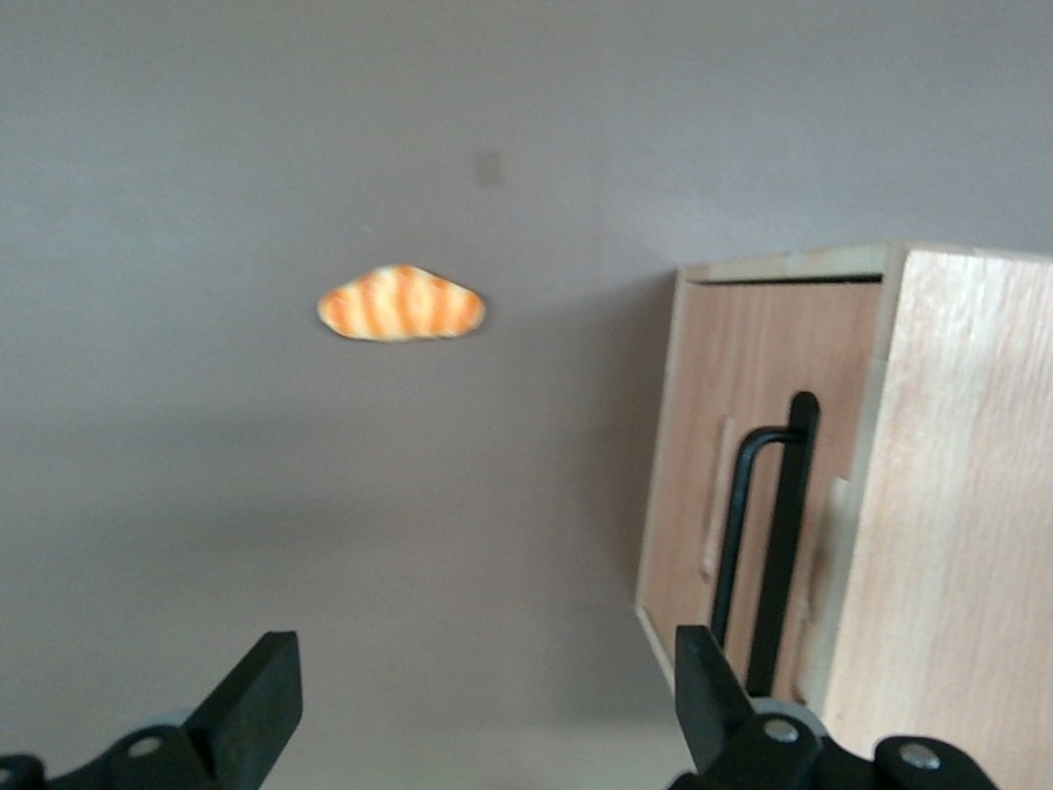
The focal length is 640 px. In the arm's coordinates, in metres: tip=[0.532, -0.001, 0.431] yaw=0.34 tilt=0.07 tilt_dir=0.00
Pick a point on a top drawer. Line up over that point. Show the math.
Top drawer: pixel (749, 479)
Spot straight below the gripper: (484, 373)
Error right in the picture ≈ 0.141 m
Error up in the picture ≈ -0.022 m
Picture right, in the arm's axes = (cos(yaw), sin(yaw)) = (cos(0.34), sin(0.34)) = (0.943, 0.333)
Picture up, in the arm's axes = (-sin(yaw), cos(yaw)) = (-0.333, 0.943)
Move = error right × picture right + error up × picture up = 0.141 × (0.943, 0.333) + (-0.022) × (-0.333, 0.943) = (0.140, 0.026) m
New position = tip + move = (0.532, -0.001) + (0.140, 0.026) = (0.672, 0.025) m
Distance to move = √(0.140² + 0.026²) = 0.142 m
Lined up to begin with (within 0.02 m)? 0.142 ≥ 0.02, so no
